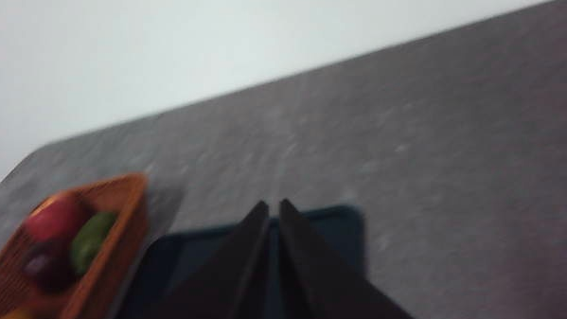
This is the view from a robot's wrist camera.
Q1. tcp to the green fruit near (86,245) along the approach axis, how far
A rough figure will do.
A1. Estimated 30cm.

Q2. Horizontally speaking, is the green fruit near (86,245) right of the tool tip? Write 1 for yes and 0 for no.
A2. 0

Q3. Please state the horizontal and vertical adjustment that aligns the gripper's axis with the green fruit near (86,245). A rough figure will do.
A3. Go 21cm left and 25cm down.

